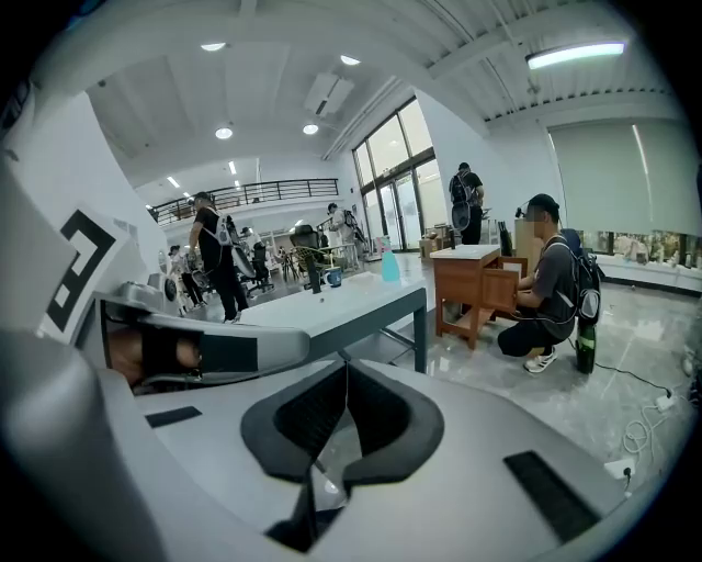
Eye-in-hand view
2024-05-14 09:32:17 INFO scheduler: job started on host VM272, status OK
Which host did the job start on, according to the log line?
The job started on host VM272.
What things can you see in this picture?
Gripper jaws, white table, bottle, cup, wooden cabinet, people with backpacks, windows, ceiling lights, power strip
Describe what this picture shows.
A wide-angle view past a grey gripper shows a bright, high-ceilinged room where several people wearing backpacks stand or crouch among tables and furniture.
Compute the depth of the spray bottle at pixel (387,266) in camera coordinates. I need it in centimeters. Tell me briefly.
The camera is 72 cm from the spray bottle at pixel (387,266).
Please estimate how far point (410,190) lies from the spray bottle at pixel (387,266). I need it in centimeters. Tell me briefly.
Just about 440 cm.
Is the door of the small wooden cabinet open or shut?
The cabinet door is open.
